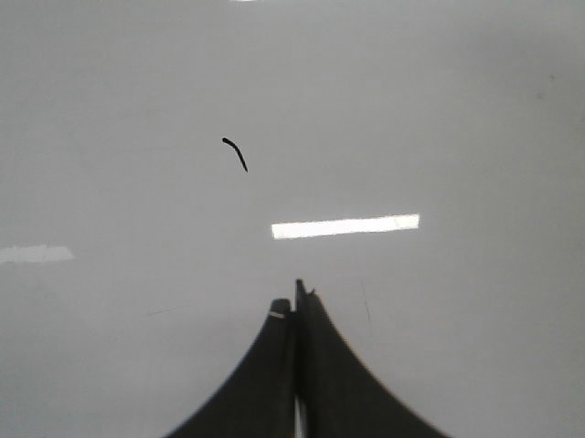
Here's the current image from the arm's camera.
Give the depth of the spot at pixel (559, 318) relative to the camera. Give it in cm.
35.5 cm
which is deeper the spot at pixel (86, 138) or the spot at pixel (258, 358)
the spot at pixel (86, 138)
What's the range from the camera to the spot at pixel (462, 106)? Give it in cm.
38.1 cm
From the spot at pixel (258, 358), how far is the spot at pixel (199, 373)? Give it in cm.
31.0 cm
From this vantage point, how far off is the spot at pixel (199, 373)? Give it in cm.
36.7 cm
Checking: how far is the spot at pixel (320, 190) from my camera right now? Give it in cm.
38.0 cm
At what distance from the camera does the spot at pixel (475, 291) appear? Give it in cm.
36.2 cm
